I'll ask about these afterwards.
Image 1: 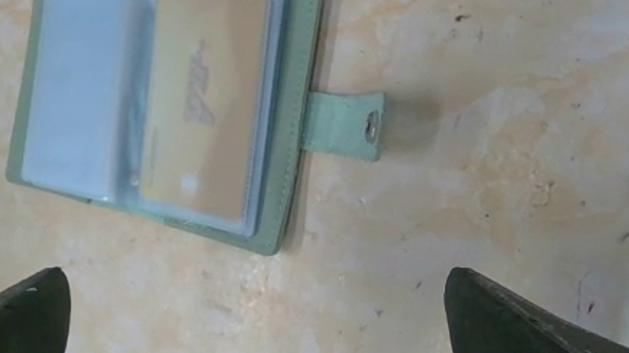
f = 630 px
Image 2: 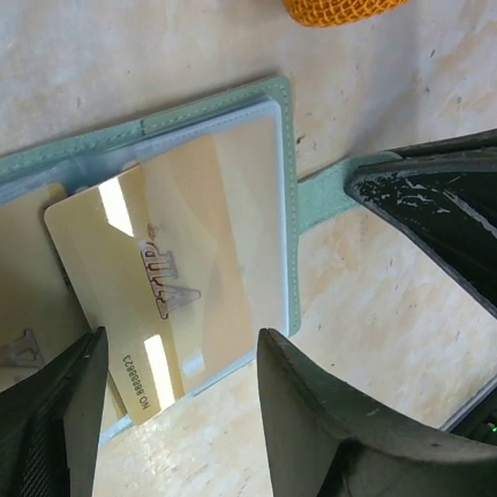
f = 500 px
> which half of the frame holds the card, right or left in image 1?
Left
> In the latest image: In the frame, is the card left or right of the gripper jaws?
Left
